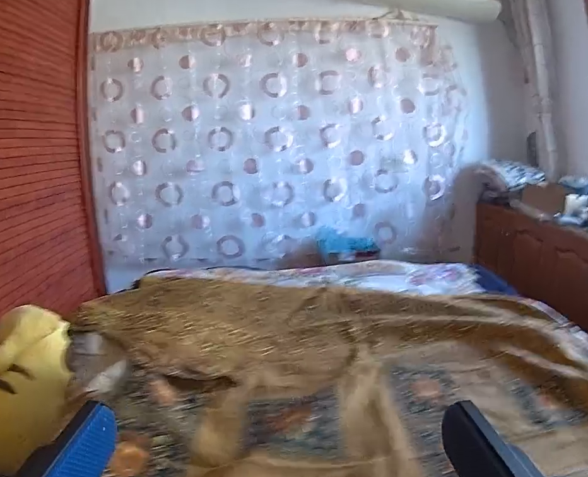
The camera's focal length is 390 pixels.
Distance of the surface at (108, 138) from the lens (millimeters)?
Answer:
~1934 mm
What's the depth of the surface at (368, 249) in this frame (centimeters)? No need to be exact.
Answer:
~206 cm
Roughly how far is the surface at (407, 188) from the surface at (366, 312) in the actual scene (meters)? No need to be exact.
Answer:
~1.78 m
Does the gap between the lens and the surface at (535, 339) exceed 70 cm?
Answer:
no
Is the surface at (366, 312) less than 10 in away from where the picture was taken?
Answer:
no
